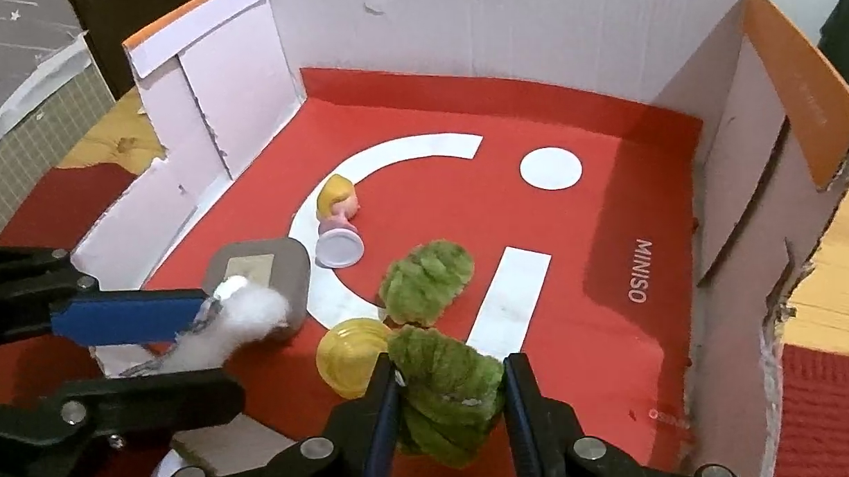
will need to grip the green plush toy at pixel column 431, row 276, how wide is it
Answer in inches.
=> 0.9 in
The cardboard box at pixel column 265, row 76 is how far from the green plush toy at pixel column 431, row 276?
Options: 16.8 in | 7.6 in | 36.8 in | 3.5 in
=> 7.6 in
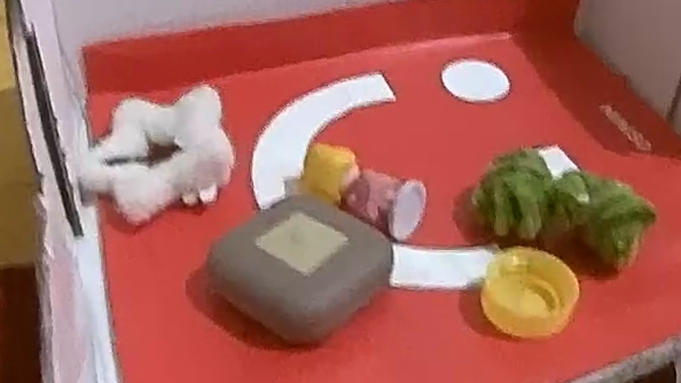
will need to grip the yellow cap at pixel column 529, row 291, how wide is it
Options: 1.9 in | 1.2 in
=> 1.2 in
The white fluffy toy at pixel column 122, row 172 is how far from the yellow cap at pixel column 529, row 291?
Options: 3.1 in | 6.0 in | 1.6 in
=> 6.0 in
